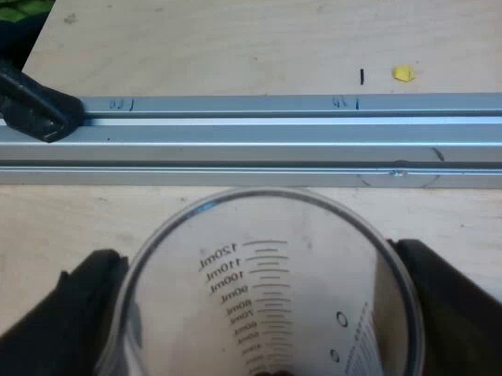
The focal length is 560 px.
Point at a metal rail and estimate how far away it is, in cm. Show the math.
Location: (371, 139)
Opposite edges: (227, 97), (227, 184)
Apparent size = 184 − 97 = 87 px
Actual size ≈ 3.9 cm
Depth = focal length × actual size / apparent size = 560 × 3.9 / 87 = 25.1 cm
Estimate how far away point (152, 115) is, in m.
0.249
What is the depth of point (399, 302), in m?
0.105
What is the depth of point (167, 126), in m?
0.245
